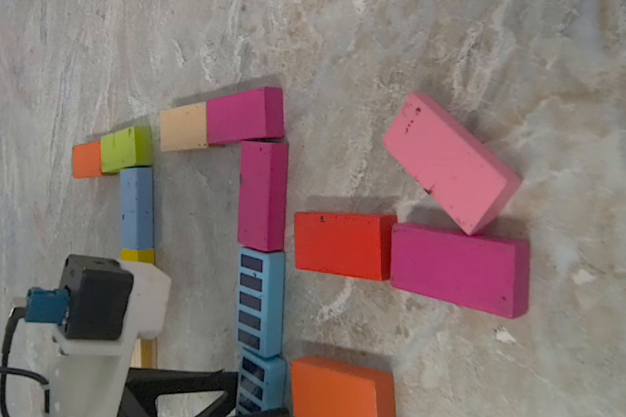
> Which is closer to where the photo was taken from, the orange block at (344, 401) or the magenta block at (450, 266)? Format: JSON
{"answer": "magenta block"}
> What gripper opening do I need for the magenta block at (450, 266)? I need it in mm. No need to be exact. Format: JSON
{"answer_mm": 29}
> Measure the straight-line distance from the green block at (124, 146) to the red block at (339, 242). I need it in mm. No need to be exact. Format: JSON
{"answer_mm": 241}
